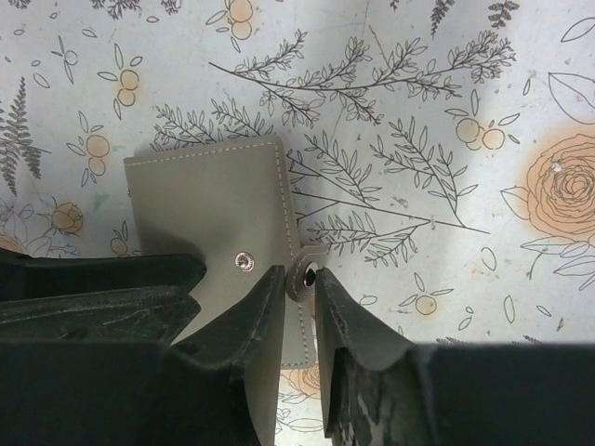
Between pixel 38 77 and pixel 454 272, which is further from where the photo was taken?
pixel 38 77

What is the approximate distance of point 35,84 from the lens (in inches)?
7.71

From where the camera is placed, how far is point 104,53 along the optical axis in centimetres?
18.5

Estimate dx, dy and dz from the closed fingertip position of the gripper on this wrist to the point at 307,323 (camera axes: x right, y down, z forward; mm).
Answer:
(4, 25, 28)

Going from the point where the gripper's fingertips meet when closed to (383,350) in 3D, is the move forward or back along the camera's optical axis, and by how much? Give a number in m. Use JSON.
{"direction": "back", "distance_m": 0.076}

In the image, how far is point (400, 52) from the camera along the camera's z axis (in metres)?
0.158

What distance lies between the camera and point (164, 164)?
175 mm

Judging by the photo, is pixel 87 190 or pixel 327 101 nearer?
pixel 327 101

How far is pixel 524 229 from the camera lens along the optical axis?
16.2 centimetres

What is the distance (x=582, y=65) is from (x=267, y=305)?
0.143 m

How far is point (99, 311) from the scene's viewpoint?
128mm

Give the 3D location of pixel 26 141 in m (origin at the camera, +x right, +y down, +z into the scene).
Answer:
(-0.138, -0.041, 0.205)

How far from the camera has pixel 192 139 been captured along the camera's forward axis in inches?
7.27

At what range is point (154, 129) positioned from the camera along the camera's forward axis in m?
0.188

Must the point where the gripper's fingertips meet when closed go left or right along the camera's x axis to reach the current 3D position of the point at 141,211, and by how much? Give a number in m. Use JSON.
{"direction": "left", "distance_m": 0.071}

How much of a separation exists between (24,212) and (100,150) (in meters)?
0.062

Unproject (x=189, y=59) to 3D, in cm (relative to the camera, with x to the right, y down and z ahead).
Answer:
(-4.7, -7.2, 17.6)

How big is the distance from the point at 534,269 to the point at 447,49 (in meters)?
0.096

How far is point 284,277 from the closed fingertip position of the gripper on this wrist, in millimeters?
6

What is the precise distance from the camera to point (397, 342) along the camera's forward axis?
0.080m

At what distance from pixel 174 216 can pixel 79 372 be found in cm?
15.2

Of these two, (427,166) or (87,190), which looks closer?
(427,166)

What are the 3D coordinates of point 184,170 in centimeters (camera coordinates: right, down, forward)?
(-4.9, -2.3, 17.4)

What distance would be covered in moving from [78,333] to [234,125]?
4.04 inches

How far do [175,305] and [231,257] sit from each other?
4.6 centimetres
